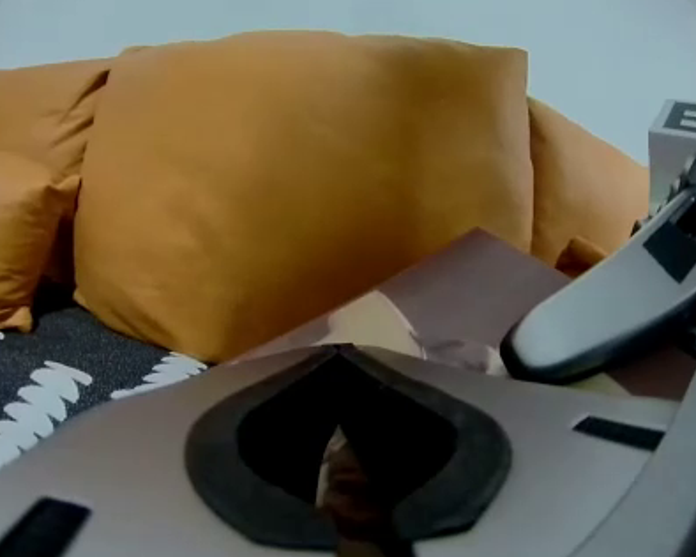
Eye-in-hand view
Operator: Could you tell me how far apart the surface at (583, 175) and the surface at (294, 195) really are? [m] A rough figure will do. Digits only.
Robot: 0.34
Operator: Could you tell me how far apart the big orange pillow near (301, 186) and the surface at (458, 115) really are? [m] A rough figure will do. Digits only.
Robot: 0.13
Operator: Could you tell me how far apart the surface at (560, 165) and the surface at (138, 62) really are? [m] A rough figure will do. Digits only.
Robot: 0.48
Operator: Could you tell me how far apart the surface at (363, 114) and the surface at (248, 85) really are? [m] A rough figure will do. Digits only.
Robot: 0.10
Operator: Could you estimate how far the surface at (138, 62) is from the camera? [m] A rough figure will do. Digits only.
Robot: 0.17
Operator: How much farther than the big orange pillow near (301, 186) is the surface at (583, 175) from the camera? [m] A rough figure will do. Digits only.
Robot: 0.07
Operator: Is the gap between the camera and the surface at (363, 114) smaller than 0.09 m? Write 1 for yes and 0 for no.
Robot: 0
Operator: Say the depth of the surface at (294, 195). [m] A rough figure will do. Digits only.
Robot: 0.18
